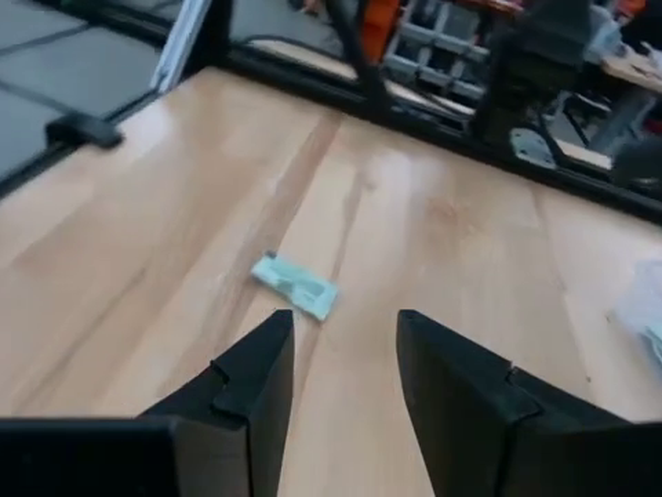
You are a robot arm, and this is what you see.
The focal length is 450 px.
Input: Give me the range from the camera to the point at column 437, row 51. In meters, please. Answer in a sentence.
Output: The depth of the point at column 437, row 51 is 2.010 meters.
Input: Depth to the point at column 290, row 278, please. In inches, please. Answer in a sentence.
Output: The depth of the point at column 290, row 278 is 12.1 inches.
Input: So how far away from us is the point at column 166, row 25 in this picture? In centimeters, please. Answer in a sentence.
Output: The camera sees the point at column 166, row 25 at a depth of 56.2 centimeters.
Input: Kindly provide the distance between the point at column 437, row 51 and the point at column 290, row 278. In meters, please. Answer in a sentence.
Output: The Euclidean distance from the point at column 437, row 51 to the point at column 290, row 278 measures 1.986 meters.
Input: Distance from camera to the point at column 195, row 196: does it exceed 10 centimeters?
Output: Yes.
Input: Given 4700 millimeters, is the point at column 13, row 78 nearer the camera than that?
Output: Yes.
